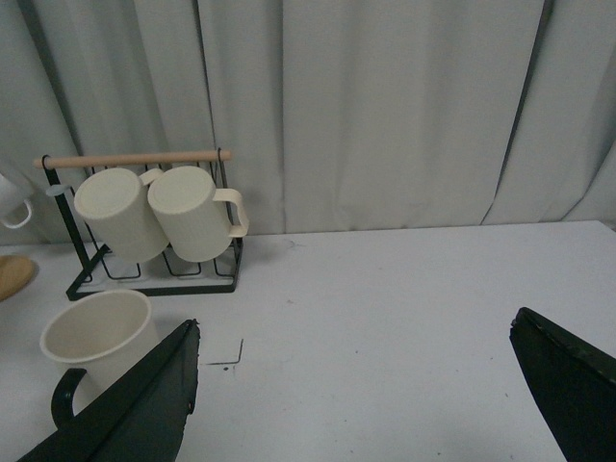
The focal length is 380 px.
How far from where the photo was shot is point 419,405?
36.4cm

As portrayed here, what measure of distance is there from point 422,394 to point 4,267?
1.971 feet

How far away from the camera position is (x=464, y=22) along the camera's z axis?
45.9 centimetres

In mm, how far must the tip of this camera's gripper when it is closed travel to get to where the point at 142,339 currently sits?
298

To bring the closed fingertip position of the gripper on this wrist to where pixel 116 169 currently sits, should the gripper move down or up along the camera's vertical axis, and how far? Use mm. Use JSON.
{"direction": "up", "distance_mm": 99}

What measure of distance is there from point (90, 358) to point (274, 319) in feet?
0.697

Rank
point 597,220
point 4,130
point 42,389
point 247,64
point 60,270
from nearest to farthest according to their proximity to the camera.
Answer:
point 42,389 < point 247,64 < point 4,130 < point 60,270 < point 597,220

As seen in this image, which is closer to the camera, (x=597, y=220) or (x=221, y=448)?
(x=221, y=448)

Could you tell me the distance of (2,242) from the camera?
2.105 feet

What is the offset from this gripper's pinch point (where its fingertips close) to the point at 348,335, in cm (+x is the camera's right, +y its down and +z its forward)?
(3.9, 9.4, 34.6)

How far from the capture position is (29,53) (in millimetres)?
463

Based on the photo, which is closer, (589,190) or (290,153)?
(290,153)

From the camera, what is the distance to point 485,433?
33.8 centimetres

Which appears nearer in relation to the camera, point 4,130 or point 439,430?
point 439,430

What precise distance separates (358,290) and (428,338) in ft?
0.374

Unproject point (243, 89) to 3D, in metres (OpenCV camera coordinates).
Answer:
(-0.083, -0.188, 0.491)

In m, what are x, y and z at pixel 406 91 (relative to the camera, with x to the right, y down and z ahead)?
(0.130, -0.190, 0.506)

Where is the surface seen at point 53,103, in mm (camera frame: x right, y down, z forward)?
(-336, -174, 500)

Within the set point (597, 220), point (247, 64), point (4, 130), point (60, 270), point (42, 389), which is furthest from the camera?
point (597, 220)

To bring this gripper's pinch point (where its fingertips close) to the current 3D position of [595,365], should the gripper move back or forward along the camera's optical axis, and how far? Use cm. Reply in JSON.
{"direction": "back", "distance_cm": 2.6}

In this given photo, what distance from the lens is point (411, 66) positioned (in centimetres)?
48.9

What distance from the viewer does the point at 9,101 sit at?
48.9 cm

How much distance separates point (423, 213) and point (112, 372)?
492 millimetres

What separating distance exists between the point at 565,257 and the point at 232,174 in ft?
1.677

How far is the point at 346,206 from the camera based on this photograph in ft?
2.013

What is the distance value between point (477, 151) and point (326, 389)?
39.6cm

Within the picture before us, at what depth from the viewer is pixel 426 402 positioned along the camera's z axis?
1.203ft
